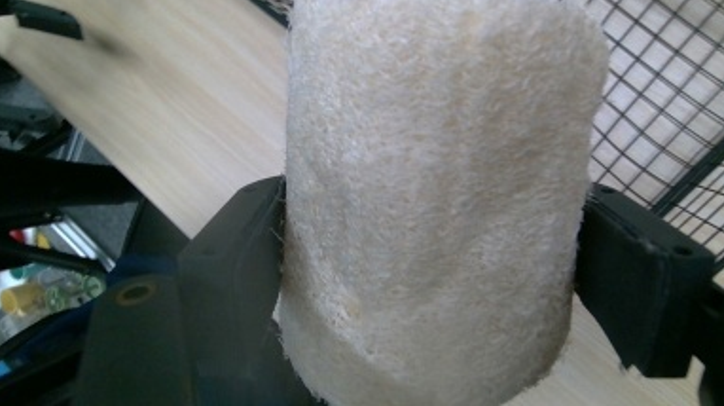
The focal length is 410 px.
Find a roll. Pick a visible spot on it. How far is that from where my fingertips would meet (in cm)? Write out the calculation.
Where the fingertips would meet: pixel (418, 209), depth ≈ 11.2 cm
Roll: pixel (438, 186), depth ≈ 6.6 cm
Forward = object depth - fingertip depth = 6.6 - 11.2 = -4.6 cm
Right of the fingertips ≈ 0.0 cm
Down from the fingertips ≈ -0.7 cm
Total distance = √(forward² + right² + down²) = √((-4.6)² + 0.0² + (-0.7)²) = 4.7 cm
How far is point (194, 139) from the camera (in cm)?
31.7
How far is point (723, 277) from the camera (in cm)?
20.7
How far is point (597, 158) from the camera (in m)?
0.221
